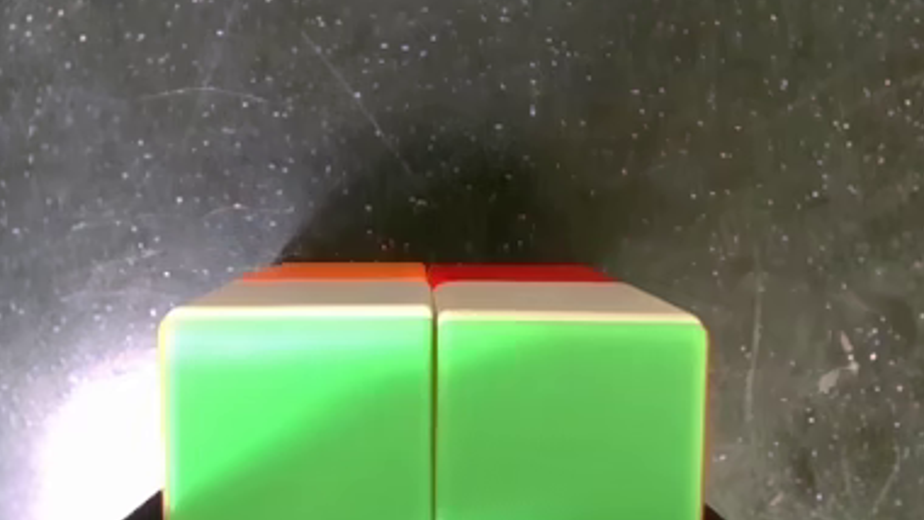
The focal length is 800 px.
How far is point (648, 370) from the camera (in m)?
0.075
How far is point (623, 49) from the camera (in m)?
0.120
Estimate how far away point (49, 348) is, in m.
0.122
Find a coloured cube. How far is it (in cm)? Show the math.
Position in the image: (570, 355)
Edges: (436, 430), (701, 434)
Apparent size = √((701 − 436)² + (434 − 430)²) = 265 px
True size ≈ 2.5 cm
Depth = focal length × true size / apparent size = 800 × 2.5 / 265 = 7.5 cm
